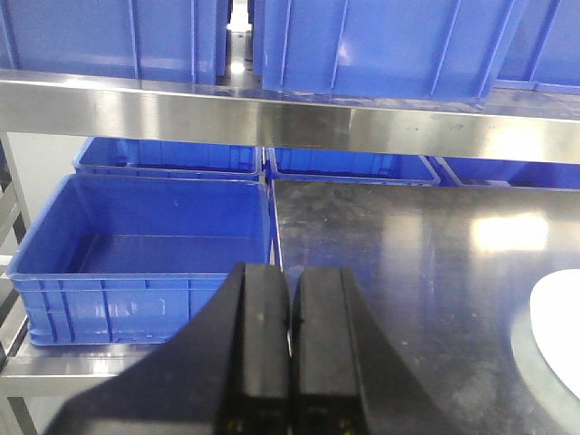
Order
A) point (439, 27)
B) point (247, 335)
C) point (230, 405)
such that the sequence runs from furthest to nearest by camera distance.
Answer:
point (439, 27) > point (247, 335) > point (230, 405)

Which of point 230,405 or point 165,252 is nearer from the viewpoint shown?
point 230,405

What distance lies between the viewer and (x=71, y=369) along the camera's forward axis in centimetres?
74.0

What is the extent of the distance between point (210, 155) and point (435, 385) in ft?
3.334

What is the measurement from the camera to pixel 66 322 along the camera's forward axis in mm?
754

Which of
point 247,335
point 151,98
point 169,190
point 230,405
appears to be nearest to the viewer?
point 230,405

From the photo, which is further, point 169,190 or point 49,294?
point 169,190

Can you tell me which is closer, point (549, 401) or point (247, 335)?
point (247, 335)

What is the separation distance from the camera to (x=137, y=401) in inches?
2.46

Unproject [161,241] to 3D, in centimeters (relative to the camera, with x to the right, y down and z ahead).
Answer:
(-26.9, 10.2, 102.9)

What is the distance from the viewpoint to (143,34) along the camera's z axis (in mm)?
506

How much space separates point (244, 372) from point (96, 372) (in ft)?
2.486

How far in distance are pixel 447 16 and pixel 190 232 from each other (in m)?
0.718

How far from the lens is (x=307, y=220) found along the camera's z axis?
48.6cm

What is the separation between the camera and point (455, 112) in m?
0.523

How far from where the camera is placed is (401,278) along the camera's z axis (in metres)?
0.418

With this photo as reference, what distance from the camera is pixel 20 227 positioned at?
1423 mm

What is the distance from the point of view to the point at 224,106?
0.498 metres

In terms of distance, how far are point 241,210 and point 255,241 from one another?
0.083 m

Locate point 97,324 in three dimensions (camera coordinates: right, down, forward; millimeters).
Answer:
(-306, 215, 763)

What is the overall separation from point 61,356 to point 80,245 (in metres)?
0.274

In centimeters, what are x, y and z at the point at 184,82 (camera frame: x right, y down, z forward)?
(-11.2, -13.5, 53.1)

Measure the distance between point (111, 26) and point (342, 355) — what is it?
505 millimetres
